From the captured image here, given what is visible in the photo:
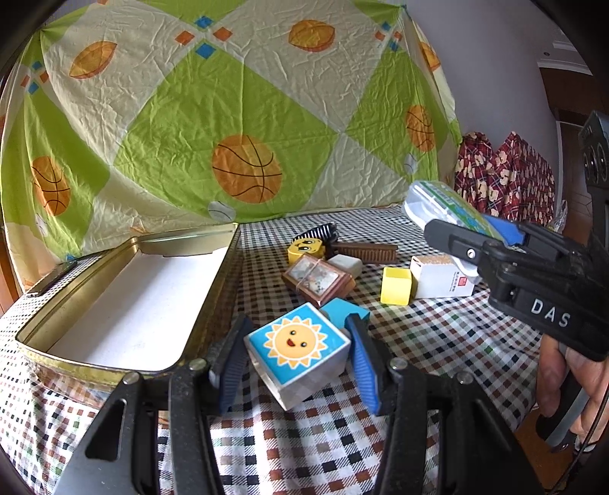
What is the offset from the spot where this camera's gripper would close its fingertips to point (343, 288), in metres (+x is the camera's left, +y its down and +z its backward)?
(-0.042, -0.009, -0.075)

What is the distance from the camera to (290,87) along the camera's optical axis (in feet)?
1.405

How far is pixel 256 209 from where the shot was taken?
52.3 cm

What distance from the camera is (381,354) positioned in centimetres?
8.3

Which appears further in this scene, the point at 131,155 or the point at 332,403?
the point at 131,155

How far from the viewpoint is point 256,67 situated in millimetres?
384

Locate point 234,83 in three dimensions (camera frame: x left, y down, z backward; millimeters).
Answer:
(137, -385, -385)

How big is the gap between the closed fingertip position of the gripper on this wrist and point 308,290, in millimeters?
86

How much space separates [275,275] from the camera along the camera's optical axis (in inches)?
11.26

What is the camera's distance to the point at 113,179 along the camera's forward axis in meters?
0.379

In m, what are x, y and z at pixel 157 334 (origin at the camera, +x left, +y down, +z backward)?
(0.125, 0.066, -0.173)

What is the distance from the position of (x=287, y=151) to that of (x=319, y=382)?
0.494m

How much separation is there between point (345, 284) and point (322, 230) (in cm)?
12.5

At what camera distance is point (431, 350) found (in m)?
0.150

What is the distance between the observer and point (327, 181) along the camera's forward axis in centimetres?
54.7

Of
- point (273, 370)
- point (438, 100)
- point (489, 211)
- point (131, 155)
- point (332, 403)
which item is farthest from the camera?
point (489, 211)

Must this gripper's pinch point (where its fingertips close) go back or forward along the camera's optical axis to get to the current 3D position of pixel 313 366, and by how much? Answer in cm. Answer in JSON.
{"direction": "back", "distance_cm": 4.4}

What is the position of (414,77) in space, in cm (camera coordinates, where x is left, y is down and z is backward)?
(-38.0, -59.5, -50.8)

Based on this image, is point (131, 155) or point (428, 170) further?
point (428, 170)

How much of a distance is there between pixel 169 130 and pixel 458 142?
97.0 cm

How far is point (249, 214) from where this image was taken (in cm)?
52.6

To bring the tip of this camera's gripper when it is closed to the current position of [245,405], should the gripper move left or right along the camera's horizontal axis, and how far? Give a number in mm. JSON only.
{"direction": "left", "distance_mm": 32}

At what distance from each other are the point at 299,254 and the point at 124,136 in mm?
457

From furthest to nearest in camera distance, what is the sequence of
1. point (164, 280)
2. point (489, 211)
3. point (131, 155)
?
point (489, 211) → point (131, 155) → point (164, 280)

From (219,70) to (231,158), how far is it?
0.217 meters

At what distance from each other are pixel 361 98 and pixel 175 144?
47.4 centimetres

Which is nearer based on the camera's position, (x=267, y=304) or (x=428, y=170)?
(x=267, y=304)
